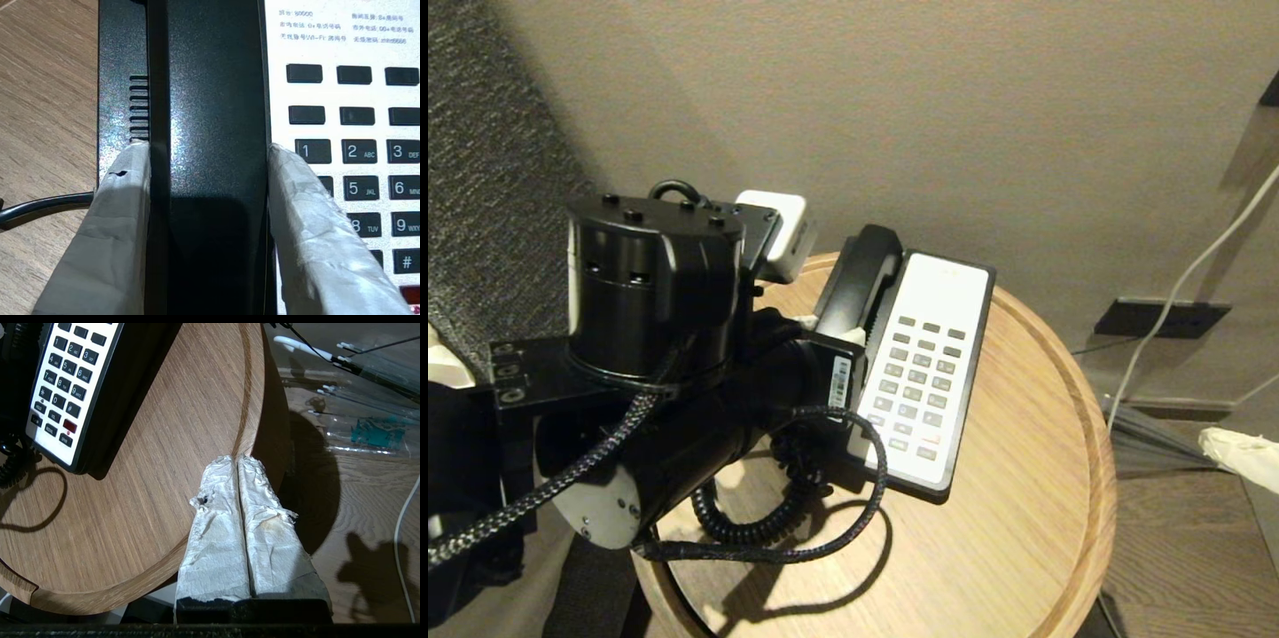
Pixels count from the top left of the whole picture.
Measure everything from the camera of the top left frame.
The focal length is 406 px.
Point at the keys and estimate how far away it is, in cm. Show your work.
Location: (358, 152)
Edges: (342, 151), (377, 151)
Size in the image = 377 - 342 = 35 px
Actual size ≈ 1.5 cm
Depth = focal length × actual size / size in the image = 406 × 1.5 / 35 = 17.4 cm
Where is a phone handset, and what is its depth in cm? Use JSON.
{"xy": [206, 133], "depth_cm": 10.2}
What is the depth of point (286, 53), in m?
0.166
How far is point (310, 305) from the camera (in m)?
0.063
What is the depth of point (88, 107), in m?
0.204
